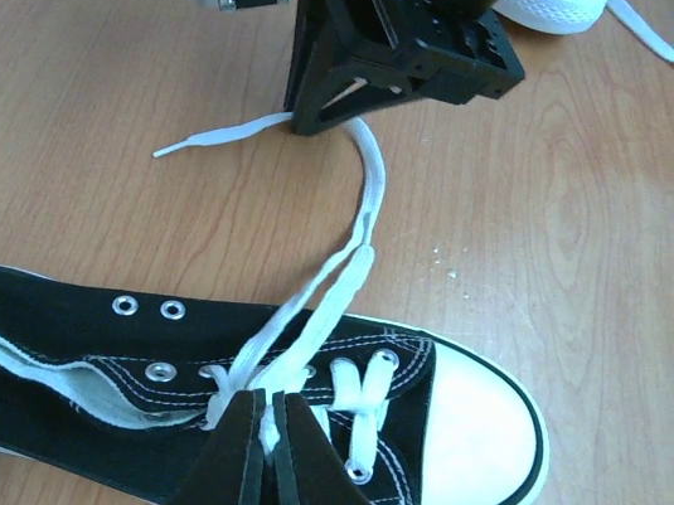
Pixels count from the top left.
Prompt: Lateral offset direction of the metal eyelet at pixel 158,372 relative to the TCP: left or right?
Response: Should be left.

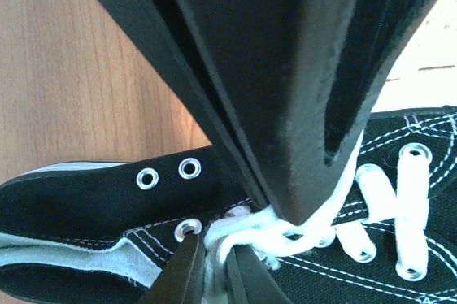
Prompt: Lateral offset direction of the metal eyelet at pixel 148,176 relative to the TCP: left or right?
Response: Should be left.

